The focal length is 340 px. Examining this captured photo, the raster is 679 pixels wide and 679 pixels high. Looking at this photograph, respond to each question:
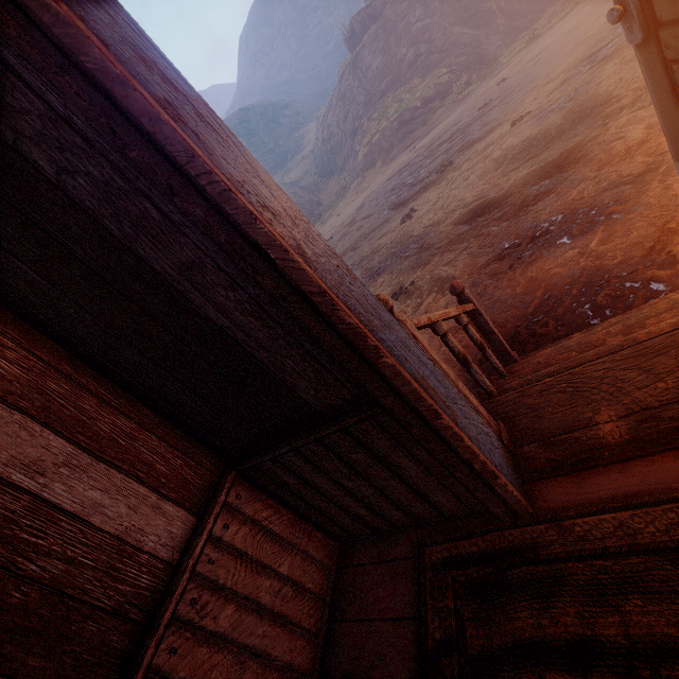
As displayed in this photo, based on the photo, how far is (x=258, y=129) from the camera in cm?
5722

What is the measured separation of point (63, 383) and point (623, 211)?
17.1 ft

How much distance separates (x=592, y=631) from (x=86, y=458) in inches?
73.8

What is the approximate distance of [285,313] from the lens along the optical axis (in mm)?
1124

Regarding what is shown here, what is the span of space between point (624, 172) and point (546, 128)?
3.39m

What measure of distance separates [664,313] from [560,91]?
29.5 feet

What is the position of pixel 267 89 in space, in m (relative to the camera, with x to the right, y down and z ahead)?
(-15.42, -53.82, 73.12)

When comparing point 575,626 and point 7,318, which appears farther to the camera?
point 7,318

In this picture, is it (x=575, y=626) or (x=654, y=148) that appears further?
(x=654, y=148)

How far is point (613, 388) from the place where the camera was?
4.99ft

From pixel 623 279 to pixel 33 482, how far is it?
14.2ft

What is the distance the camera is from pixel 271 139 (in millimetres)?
56312

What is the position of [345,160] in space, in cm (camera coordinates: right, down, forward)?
(53, -1623, 3083)

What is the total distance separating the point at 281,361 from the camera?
1.26 meters

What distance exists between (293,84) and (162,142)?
85.2 m

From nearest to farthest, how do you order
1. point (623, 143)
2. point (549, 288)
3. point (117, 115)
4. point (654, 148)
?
point (117, 115), point (549, 288), point (654, 148), point (623, 143)

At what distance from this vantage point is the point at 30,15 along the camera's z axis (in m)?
0.68

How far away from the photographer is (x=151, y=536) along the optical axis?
1.38 metres

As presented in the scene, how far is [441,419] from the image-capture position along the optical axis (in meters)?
1.19

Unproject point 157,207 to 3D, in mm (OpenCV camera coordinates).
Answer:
(-524, -381, 979)

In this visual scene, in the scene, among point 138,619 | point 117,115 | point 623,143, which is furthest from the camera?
point 623,143

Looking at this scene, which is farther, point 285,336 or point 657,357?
point 657,357

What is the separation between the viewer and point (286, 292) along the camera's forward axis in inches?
38.1
